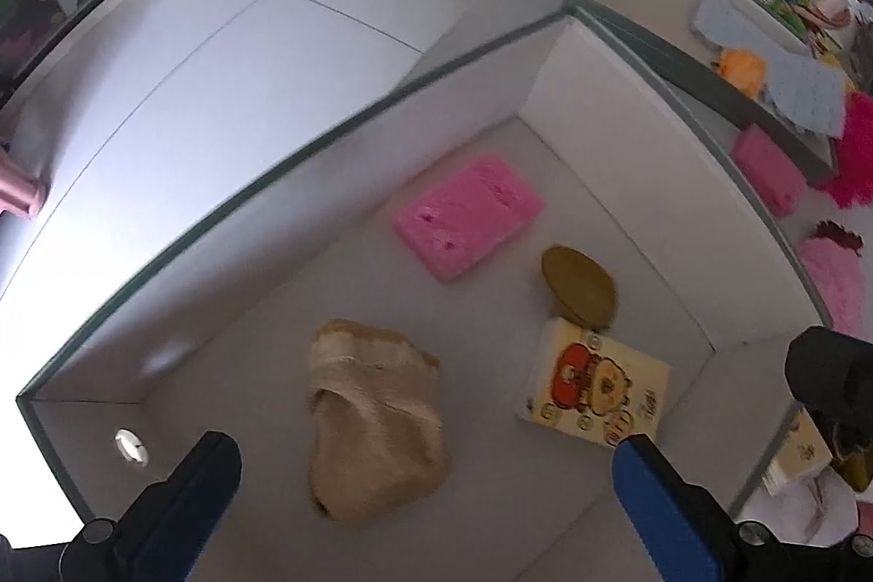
* **longest extent of the limp beige stocking seen at x=373, y=422 (cm):** 8
* **point-to-point distance the glossy yellow tissue pack seen at x=596, y=392–the flat pink sponge seen at x=469, y=215 (cm):** 11
* **the shallow white box seen at x=246, y=217 to the limp beige stocking seen at x=373, y=422 dist (cm):** 9
